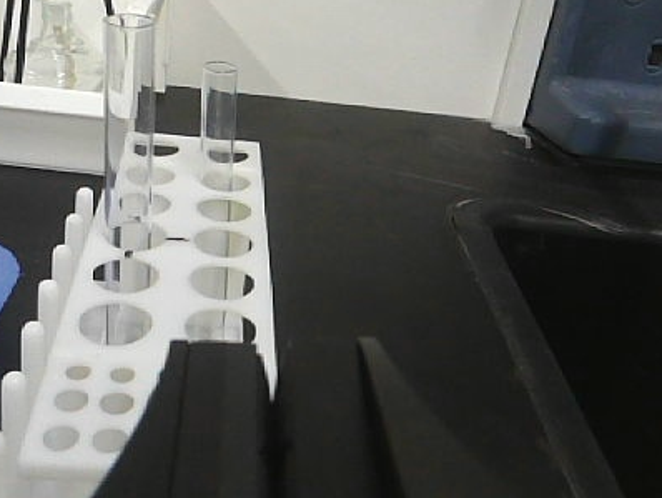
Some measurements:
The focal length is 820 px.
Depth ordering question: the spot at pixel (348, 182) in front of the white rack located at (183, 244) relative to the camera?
no
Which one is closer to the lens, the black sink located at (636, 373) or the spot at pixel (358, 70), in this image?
the black sink located at (636, 373)
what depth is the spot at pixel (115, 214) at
about 30.6 centimetres
